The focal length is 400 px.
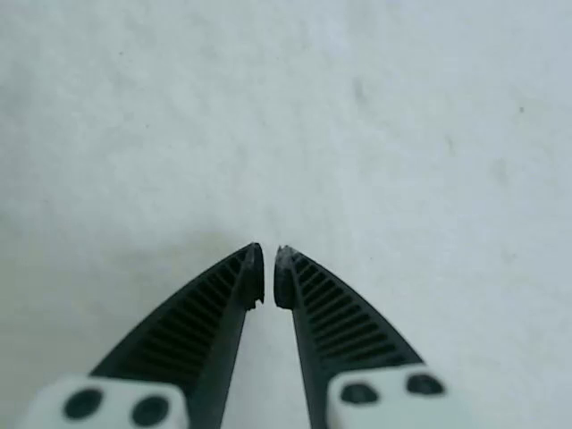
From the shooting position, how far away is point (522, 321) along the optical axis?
190 mm

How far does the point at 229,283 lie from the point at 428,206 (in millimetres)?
108

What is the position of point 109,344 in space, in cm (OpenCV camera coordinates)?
(-6.9, 4.8, 15.1)

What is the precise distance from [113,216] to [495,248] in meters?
0.17

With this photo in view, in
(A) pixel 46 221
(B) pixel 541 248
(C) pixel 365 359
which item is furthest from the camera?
(B) pixel 541 248

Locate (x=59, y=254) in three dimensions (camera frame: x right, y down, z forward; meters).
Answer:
(-0.088, 0.015, 0.152)

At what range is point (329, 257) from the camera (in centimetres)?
17.4

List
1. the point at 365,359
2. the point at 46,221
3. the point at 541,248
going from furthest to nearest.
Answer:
1. the point at 541,248
2. the point at 46,221
3. the point at 365,359

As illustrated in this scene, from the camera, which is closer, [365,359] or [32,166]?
[365,359]

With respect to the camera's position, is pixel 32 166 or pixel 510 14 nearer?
pixel 32 166

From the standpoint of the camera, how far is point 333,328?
0.321ft

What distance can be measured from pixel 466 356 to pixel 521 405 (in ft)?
0.12

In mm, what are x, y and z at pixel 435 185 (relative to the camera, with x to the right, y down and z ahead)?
(66, -14, 190)

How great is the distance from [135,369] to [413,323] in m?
0.13

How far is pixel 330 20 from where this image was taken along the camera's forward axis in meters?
0.19

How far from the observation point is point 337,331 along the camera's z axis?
0.10 meters

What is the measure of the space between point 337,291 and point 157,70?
122 millimetres

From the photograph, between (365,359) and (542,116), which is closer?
(365,359)

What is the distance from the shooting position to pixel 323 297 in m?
0.11

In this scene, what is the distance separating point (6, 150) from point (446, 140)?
0.19m

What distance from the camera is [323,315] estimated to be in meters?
0.10

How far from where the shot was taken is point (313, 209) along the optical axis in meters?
0.18

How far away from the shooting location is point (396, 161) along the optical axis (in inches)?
7.38
